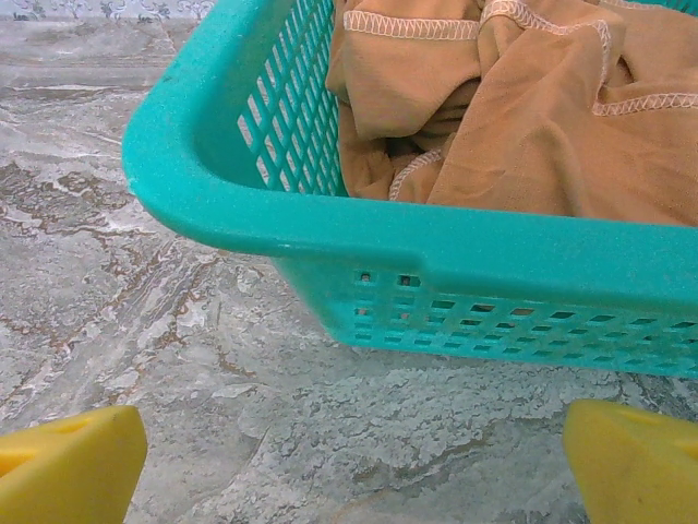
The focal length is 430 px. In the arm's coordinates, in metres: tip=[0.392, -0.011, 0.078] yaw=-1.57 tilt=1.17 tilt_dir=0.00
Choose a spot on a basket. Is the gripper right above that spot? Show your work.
Basket: at (231, 161)
Spot straight below the gripper: (353, 493)
Gap right in the picture ≈ -0.031 m
Gap up in the picture ≈ 0.054 m
Picture right, in the arm's axes = (cos(yaw), sin(yaw)) = (cos(-1.57), sin(-1.57)) = (0.001, -1.000)
Picture up, in the arm's axes = (-sin(yaw), cos(yaw)) = (1.000, 0.001)
Move = gap right * picture right + gap up * picture up = -0.031 * (0.001, -1.000) + 0.054 * (1.000, 0.001) = (0.054, 0.031) m
Goal = tip + move = (0.392, -0.011) + (0.054, 0.031) = (0.446, 0.020) m
Distance to move = sqrt(0.054^2 + 0.031^2) = 0.062 m
Lined up (within 0.02 m)? 0.062 >= 0.02, so no
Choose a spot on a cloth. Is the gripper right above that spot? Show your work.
Cloth: at (531, 106)
Spot straight below the gripper: (353, 493)
Gap right in the picture ≈ 0.060 m
Gap up in the picture ≈ 0.097 m
Picture right, in the arm's axes = (cos(yaw), sin(yaw)) = (cos(-1.57), sin(-1.57)) = (0.001, -1.000)
Picture up, in the arm's axes = (-sin(yaw), cos(yaw)) = (1.000, 0.001)
Move = gap right * picture right + gap up * picture up = 0.060 * (0.001, -1.000) + 0.097 * (1.000, 0.001) = (0.097, -0.060) m
Goal = tip + move = (0.392, -0.011) + (0.097, -0.060) = (0.489, -0.071) m
Distance to move = sqrt(0.097^2 + (-0.060)^2) = 0.114 m
Lined up (within 0.02 m)? 0.114 >= 0.02, so no
